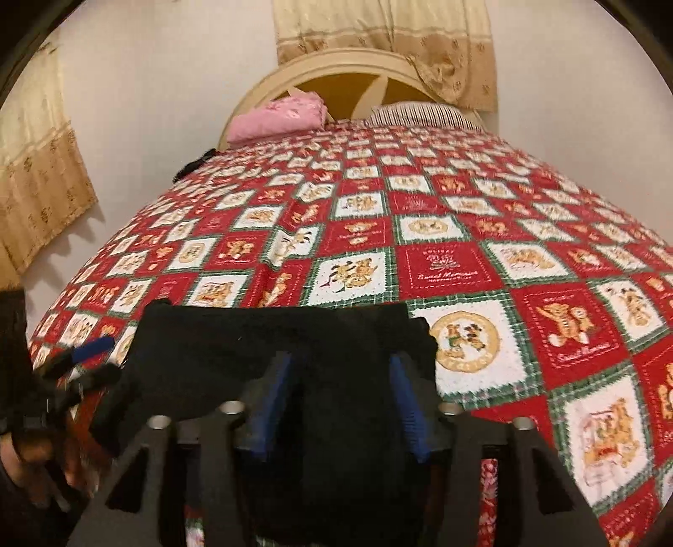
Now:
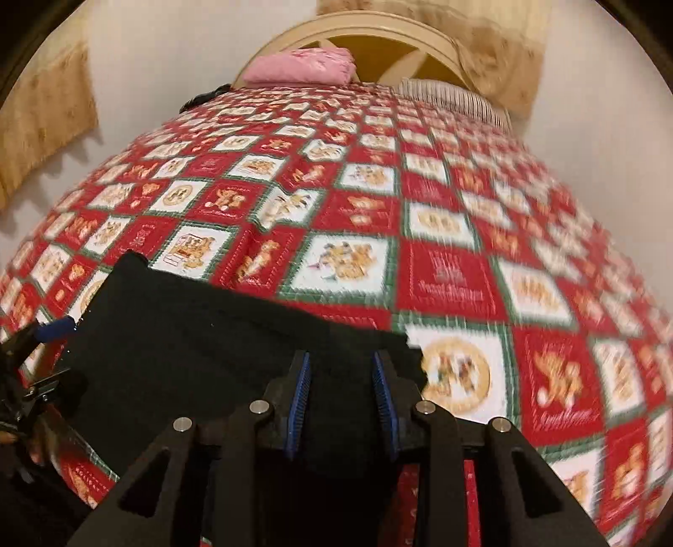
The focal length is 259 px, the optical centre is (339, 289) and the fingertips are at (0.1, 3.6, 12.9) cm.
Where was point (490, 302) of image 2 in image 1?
[485, 277]
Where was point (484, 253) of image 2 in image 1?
[474, 241]
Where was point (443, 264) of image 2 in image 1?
[437, 258]
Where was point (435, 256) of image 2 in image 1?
[428, 253]
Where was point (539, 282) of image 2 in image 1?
[531, 251]
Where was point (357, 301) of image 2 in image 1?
[367, 303]
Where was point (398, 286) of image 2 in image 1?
[400, 283]
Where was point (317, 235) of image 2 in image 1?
[324, 261]
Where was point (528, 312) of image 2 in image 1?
[524, 276]
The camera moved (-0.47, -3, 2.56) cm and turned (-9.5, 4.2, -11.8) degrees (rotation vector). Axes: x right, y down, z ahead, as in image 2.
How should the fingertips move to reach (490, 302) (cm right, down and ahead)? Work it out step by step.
Match in image 1: (485, 277)
Lens distortion: significant, but it mostly cancels in the depth
With the camera's turn undone = (485, 277) rotated by (9.5, -4.2, 11.8) degrees = (466, 263)
Disparity in y = 263 - 302 = -39 px
Pixels from centre = 263 - 289 = -26 px
Depth = (focal length * move down - pixels from centre * move ahead) / disparity = (259 * (-3) - (-26) * 2.56) / (-39) = (-777 - (-66.56)) / (-39) = -710.44 / (-39) = 18.2 cm
Right of the camera ~ 12.1 cm
Down from the camera ~ 1.0 cm
From the fingertips = (right, down, depth) - fingertips = (12.1, 1.0, 18.2) - (0.1, 3.6, 12.9) = (12.0, -2.6, 5.3) cm
Would closing now pinch that exact spot? no
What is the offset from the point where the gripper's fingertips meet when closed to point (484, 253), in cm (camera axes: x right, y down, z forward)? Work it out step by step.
Match in image 1: (474, 241)
Lens distortion: too large to triangulate
Depth by eye ~ 23.7 cm
Right of the camera ~ 15.1 cm
Down from the camera ~ -3.8 cm
From the fingertips = (right, down, depth) - fingertips = (15.1, -3.8, 23.7) - (0.1, 3.6, 12.9) = (15.0, -7.4, 10.8) cm
Would closing now pinch that exact spot? no
